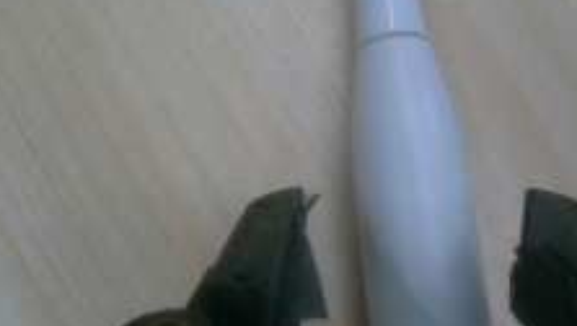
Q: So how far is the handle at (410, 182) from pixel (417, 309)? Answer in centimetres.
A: 2.6 centimetres
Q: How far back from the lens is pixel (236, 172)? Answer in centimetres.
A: 13.6 centimetres
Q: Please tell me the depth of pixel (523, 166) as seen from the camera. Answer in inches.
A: 5.4 inches
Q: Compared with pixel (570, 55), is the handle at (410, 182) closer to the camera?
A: yep
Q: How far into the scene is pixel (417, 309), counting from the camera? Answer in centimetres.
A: 10.9 centimetres
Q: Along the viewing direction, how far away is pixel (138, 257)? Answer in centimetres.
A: 13.2 centimetres
